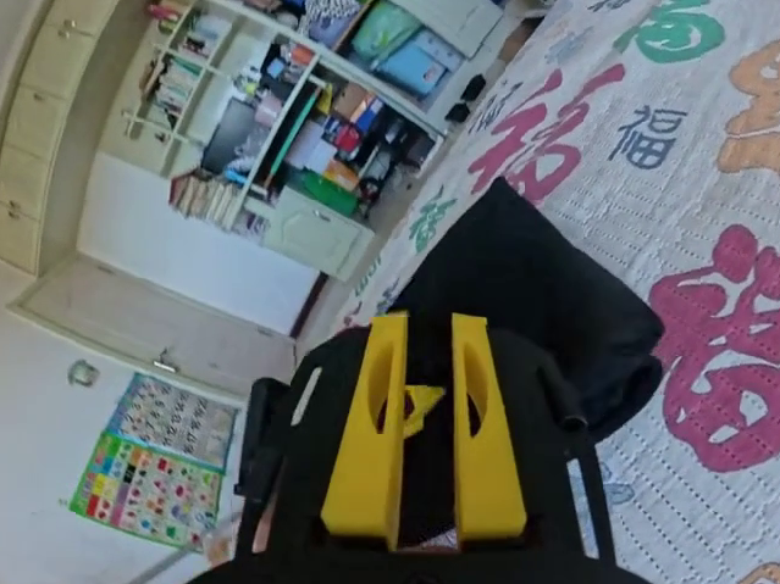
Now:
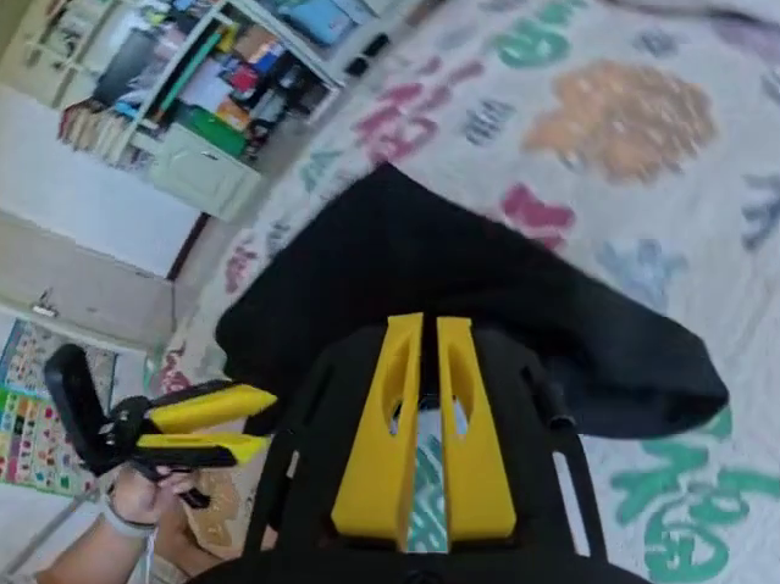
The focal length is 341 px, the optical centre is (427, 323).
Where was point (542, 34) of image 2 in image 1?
[685, 18]
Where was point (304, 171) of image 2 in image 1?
[417, 226]
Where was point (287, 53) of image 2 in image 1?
[386, 107]
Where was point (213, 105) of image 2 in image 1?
[320, 167]
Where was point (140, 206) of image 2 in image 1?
[260, 267]
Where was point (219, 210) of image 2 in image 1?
[336, 270]
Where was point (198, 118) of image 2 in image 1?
[308, 181]
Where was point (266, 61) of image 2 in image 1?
[366, 118]
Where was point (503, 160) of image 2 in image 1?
[692, 185]
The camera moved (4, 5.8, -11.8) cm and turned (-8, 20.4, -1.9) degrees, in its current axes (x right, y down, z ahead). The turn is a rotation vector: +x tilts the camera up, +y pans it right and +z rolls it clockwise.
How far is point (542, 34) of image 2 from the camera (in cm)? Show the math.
Same point in image 1: (685, 18)
Lens distortion: too large to triangulate
Estimated depth: about 37.4 cm
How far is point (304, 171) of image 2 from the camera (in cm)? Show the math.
Same point in image 1: (417, 226)
Lens distortion: too large to triangulate
Estimated depth: about 63.7 cm
